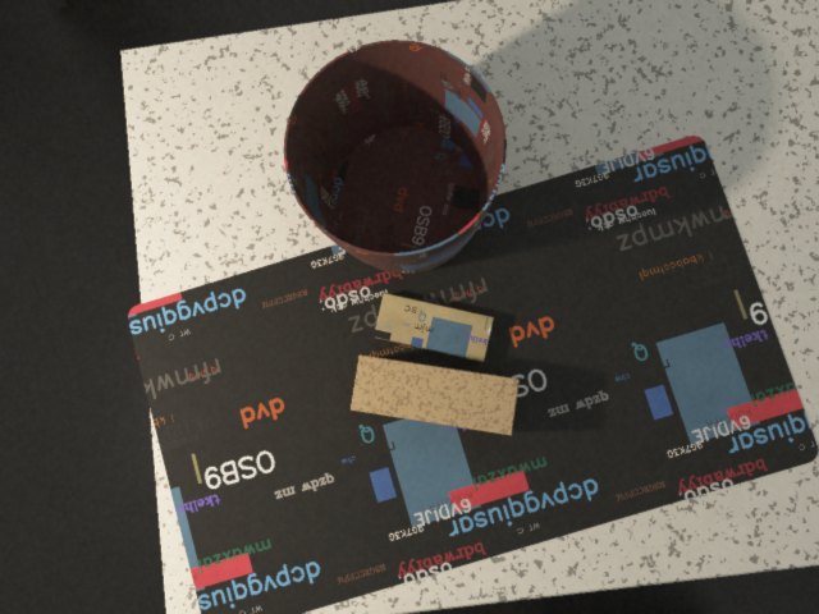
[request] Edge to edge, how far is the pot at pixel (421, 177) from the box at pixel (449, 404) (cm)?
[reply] 8.5
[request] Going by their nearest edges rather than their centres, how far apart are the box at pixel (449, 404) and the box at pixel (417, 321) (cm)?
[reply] 1.4
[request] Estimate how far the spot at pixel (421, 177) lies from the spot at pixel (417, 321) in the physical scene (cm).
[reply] 15.6
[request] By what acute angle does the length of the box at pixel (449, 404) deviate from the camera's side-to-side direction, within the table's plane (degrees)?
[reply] 9
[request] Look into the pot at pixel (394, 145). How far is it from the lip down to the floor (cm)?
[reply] 16.4
